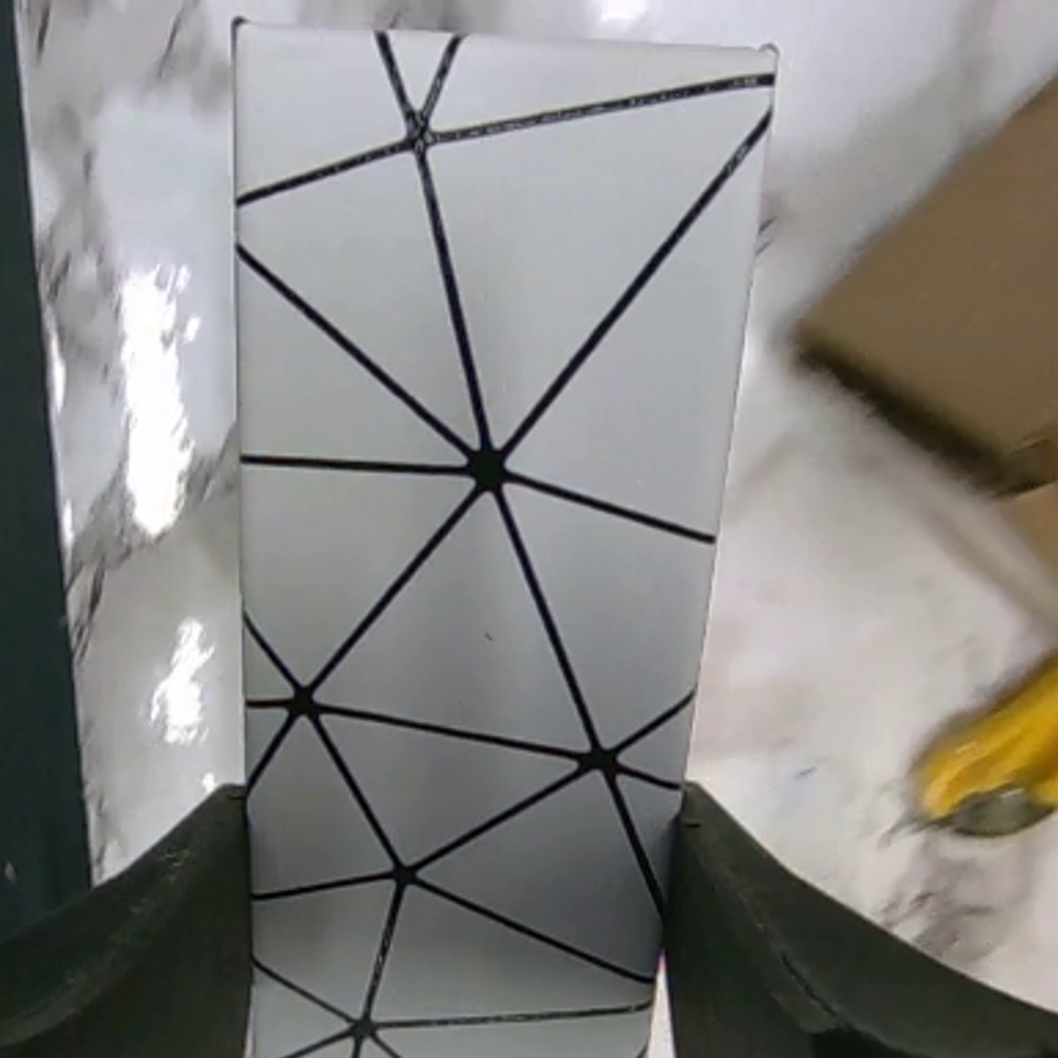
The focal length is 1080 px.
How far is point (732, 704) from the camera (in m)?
0.232
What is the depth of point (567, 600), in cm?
12.0
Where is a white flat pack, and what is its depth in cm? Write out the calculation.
Location: (479, 691)
Edges: (244, 650), (697, 674)
Size in the image = √((697 − 244)² + (674 − 650)²) = 454 px
Real size ≈ 5.2 cm
Distance = focal length × real size ÷ size in the image = 1080 × 5.2 ÷ 454 = 12.4 cm
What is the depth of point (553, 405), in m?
0.113
